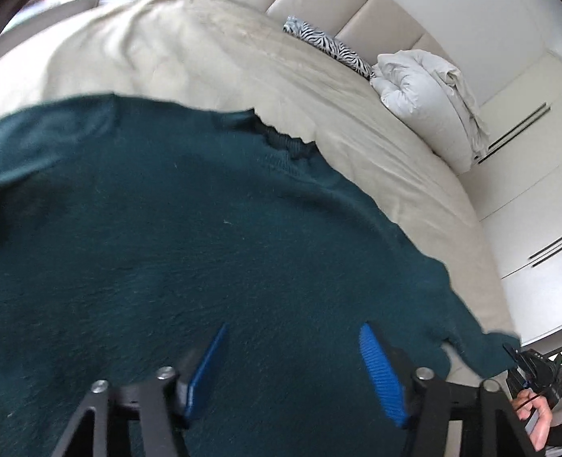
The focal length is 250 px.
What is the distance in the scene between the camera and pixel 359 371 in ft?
0.62

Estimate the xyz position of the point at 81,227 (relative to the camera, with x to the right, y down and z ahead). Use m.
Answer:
(-0.141, -0.006, 0.133)

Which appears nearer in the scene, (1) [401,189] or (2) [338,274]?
(2) [338,274]

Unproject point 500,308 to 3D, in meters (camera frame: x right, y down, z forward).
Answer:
(0.775, 0.255, 0.578)

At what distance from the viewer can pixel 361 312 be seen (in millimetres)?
229

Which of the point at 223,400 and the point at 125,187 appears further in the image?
the point at 125,187

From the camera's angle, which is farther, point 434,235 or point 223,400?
point 434,235

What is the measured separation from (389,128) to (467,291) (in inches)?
22.84

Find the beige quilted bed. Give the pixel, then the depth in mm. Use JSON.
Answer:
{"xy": [222, 73], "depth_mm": 368}

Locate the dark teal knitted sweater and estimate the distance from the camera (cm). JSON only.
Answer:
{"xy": [222, 262], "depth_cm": 18.0}

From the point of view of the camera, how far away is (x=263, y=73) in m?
0.46

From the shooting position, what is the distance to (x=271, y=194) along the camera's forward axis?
0.25 meters

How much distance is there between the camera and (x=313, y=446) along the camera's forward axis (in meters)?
0.13

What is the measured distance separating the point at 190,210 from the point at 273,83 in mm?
388

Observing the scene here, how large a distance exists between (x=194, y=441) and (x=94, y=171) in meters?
0.21

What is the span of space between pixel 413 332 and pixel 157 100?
1.394 feet

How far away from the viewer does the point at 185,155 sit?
21.6 cm

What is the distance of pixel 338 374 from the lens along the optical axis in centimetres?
17.9

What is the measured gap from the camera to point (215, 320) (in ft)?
0.51
